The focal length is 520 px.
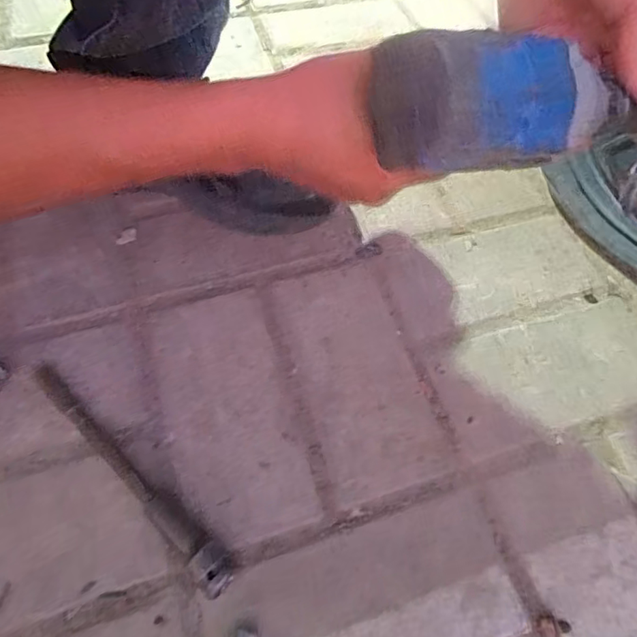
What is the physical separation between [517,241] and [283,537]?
0.321 m

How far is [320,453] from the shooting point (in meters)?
0.379

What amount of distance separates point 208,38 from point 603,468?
1.378 feet

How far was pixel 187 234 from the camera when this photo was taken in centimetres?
46.5

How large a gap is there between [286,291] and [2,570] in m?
0.262

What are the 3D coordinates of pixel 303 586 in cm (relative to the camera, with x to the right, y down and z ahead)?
(-0.9, 16.4, 34.2)

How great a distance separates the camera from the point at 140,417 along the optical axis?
38.8 centimetres

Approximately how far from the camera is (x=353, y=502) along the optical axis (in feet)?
1.199

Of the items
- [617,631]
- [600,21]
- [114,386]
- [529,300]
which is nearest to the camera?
[600,21]

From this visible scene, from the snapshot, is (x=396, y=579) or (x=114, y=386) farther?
(x=114, y=386)

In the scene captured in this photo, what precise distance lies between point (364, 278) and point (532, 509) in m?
0.213

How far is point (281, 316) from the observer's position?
43.1cm

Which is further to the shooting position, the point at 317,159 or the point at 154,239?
the point at 154,239

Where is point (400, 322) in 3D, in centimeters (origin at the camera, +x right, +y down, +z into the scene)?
(6.8, 0.2, 43.4)

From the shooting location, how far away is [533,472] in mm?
379

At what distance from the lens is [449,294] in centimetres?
45.0

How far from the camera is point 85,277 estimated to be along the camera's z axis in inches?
17.32

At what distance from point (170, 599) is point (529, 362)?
0.984 feet

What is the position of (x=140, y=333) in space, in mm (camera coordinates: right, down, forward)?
(-141, 10, 420)

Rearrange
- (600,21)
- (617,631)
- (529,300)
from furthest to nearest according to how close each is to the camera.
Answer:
(529,300) → (617,631) → (600,21)

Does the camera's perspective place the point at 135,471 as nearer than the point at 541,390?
Yes

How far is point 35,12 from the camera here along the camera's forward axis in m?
0.647

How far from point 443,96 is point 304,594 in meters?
0.298
